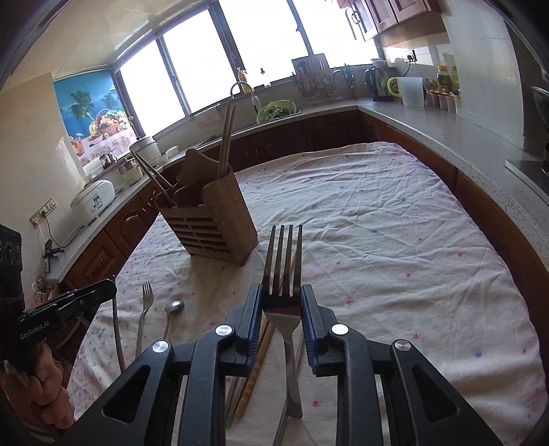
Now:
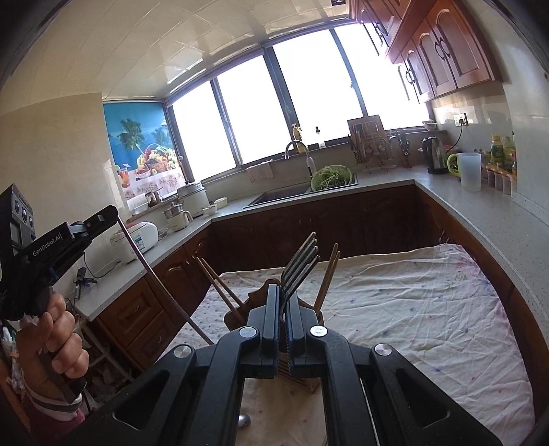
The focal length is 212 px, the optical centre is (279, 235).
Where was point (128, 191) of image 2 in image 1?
[83, 159]
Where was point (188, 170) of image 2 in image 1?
[139, 127]
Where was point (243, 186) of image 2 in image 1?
[192, 133]
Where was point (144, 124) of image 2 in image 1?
[94, 92]
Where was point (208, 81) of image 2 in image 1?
[154, 40]
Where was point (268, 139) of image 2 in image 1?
[215, 85]
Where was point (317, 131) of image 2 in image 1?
[262, 72]
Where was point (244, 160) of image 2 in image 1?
[192, 109]
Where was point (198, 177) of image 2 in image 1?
[149, 133]
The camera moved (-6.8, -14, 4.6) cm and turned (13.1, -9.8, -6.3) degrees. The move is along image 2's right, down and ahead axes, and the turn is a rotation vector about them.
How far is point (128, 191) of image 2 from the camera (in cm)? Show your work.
Same point in image 1: (83, 159)
Lens distortion: too large to triangulate
Depth ≈ 149.8 cm
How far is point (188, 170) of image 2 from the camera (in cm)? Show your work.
Same point in image 1: (139, 127)
Lens distortion: too large to triangulate
Depth ≈ 224.4 cm
